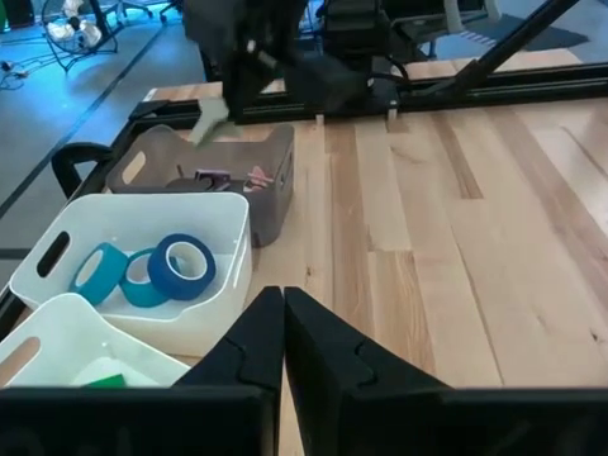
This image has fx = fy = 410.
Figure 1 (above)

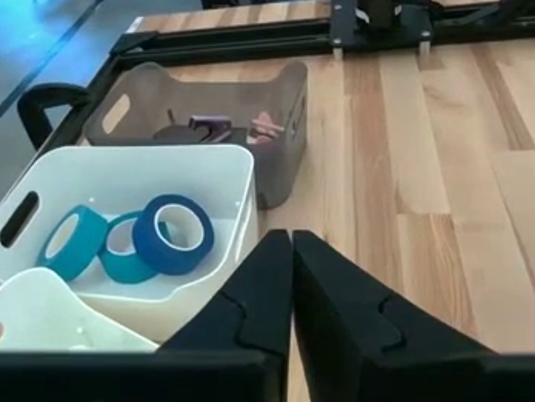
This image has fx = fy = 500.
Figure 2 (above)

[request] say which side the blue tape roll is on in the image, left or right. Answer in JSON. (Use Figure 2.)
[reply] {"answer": "left"}
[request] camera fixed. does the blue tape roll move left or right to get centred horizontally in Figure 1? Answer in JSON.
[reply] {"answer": "right"}
